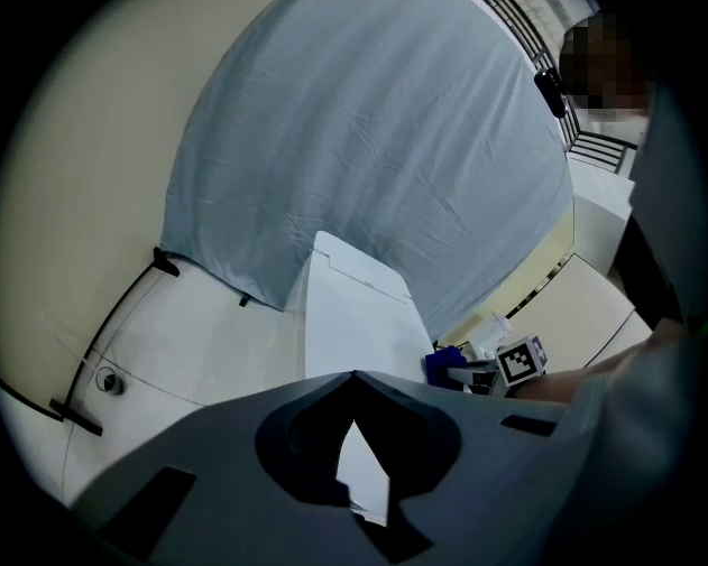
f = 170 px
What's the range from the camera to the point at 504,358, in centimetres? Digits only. 22.3
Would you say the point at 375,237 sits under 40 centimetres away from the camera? nope
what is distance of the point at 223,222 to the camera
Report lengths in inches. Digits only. 22.9
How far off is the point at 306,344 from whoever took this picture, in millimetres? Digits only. 239
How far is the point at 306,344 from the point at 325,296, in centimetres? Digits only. 12.3
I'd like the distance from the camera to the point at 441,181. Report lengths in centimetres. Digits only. 57.6
